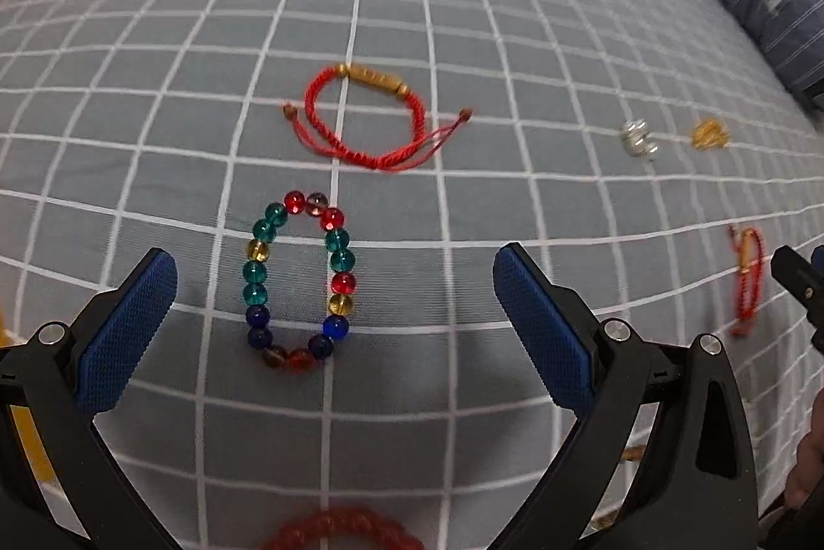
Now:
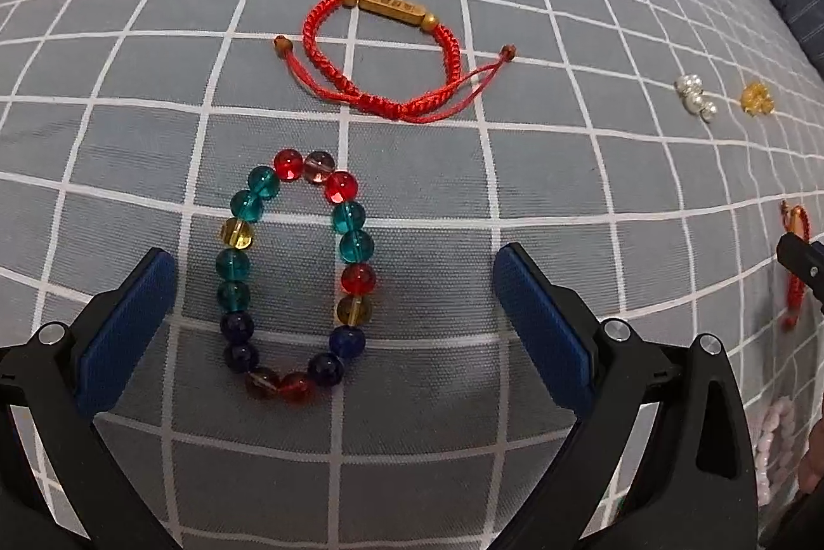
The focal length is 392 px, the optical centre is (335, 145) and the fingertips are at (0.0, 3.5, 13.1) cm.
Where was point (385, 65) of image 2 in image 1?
[367, 126]
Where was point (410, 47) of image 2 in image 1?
[387, 112]
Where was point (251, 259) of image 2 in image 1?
[267, 268]
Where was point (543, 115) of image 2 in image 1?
[490, 163]
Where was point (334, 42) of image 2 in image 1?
[329, 108]
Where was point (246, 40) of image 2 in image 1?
[261, 105]
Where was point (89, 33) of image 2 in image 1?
[130, 89]
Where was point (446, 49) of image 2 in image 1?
[415, 112]
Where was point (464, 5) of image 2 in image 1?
[433, 74]
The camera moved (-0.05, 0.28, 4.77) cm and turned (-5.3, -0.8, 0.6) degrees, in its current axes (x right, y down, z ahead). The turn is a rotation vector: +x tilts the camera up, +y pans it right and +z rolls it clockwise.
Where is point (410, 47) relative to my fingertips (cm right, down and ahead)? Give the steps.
Match in image 1: (387, 112)
Lens distortion: too large to triangulate
Estimated depth ≈ 15.0 cm
Right of the camera ≈ 3.0 cm
Down from the camera ≈ -3.9 cm
From the fingertips = (right, down, depth) - fingertips = (3.0, -3.9, 15.0) - (0.0, 3.5, 13.1) = (3.0, -7.4, 1.9) cm
Would the fingertips close on that exact spot? no
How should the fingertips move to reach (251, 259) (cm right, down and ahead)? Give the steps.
Match in image 1: (267, 268)
Lens distortion: small
Corrected for the turn = (267, 268) rotated by (5.3, 0.8, -0.6) degrees = (275, 230)
Shift in y = 230 - 259 = -29 px
Pixels from centre = 230 - 145 = 85 px
Depth = (focal length * move down - pixels from centre * move ahead) / shift = (392 * 0.28 - 85 * 4.77) / (-29) = (109.76 - 405.45) / (-29) = -295.69 / (-29) = 10.2 cm
Right of the camera ≈ -2.3 cm
Down from the camera ≈ 3.1 cm
From the fingertips = (right, down, depth) - fingertips = (-2.3, 3.1, 10.2) - (0.0, 3.5, 13.1) = (-2.3, -0.4, -2.9) cm
Would the fingertips close on that exact spot? maybe
